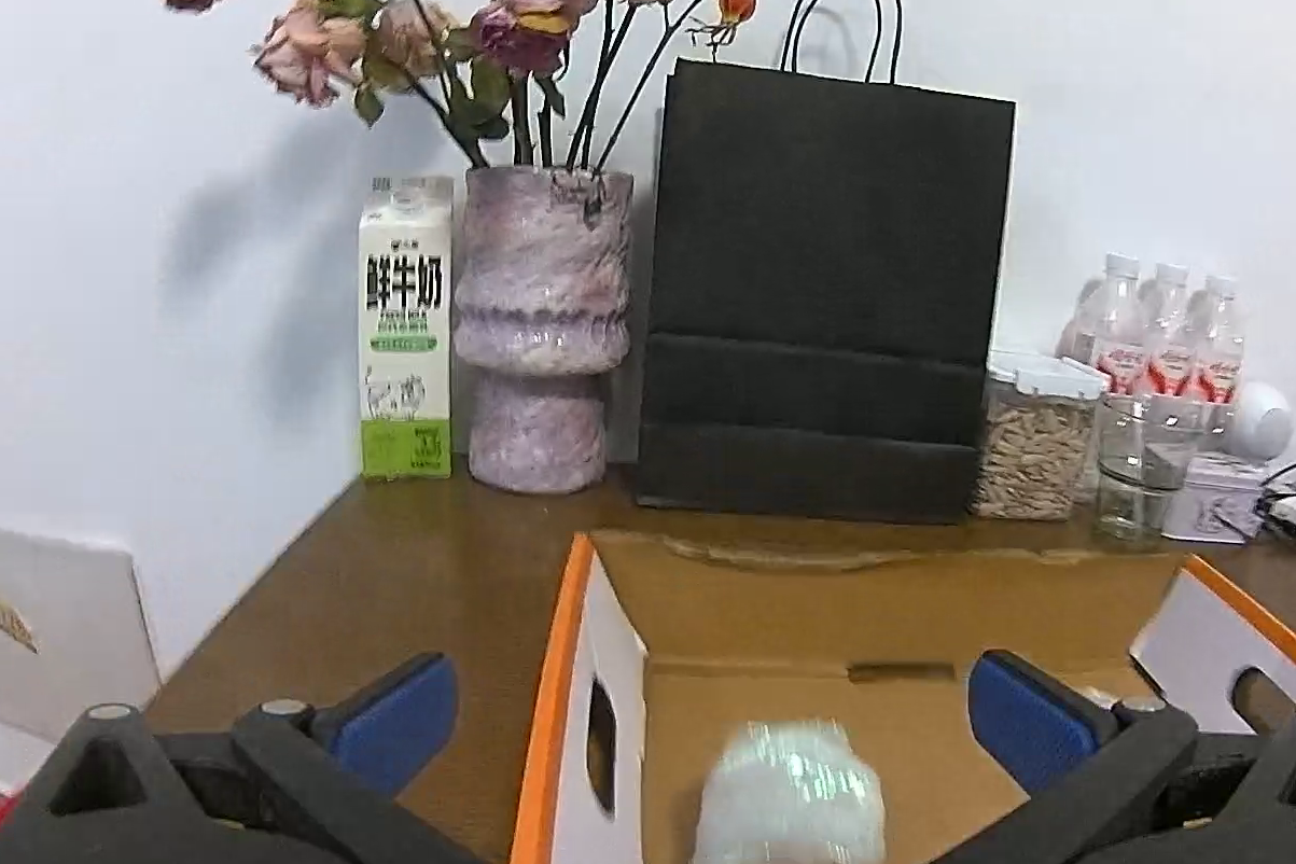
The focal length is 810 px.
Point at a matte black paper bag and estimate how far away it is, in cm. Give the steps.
Position in the image: (825, 217)
Edges: (805, 514), (842, 80)
Size in pixels = sqrt((842 - 805)**2 + (514 - 80)**2) = 436 px
Real size ~ 32.6 cm
Depth = focal length * real size / size in pixels = 810 * 32.6 / 436 = 60.6 cm
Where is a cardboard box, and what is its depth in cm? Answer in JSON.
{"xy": [676, 644], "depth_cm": 39.0}
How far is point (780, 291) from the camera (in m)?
0.57
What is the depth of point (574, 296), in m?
0.55
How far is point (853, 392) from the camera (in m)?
0.59
